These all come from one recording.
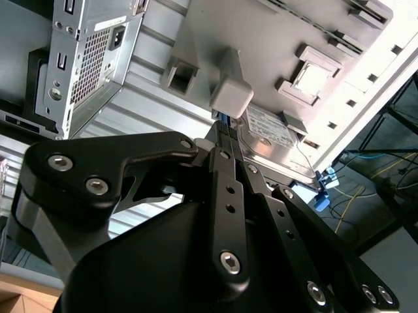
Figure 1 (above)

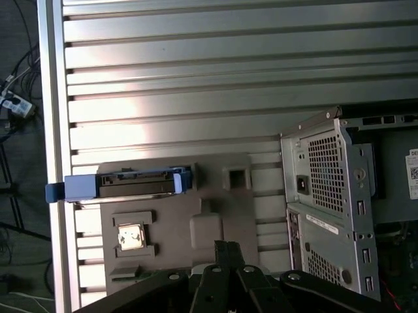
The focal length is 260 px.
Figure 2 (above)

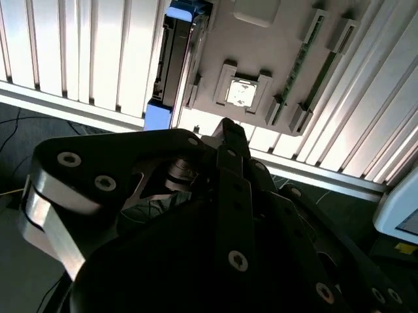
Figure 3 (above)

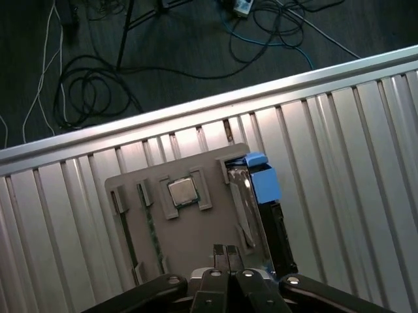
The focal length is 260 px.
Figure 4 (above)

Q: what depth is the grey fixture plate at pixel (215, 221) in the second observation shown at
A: 229 millimetres
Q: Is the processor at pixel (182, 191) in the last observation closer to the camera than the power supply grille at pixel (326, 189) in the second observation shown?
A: no
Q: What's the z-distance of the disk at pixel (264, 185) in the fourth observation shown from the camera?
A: 213 millimetres
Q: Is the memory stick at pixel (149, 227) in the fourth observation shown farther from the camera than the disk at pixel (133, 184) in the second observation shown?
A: yes
